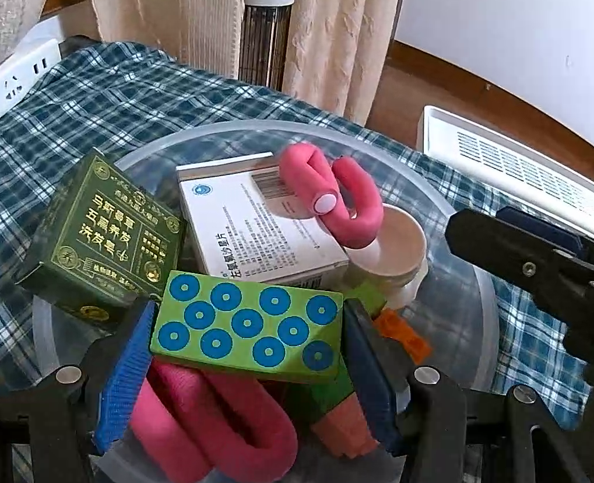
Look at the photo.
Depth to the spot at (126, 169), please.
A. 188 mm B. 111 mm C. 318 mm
A

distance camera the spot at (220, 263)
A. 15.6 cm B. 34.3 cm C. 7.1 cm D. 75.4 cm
A

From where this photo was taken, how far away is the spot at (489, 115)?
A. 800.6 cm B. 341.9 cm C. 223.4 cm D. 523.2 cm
C

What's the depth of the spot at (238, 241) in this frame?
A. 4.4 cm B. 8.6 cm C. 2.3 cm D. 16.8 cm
D

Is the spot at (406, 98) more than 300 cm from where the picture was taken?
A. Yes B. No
B

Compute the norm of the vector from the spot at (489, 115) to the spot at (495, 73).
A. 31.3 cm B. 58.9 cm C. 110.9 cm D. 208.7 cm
A

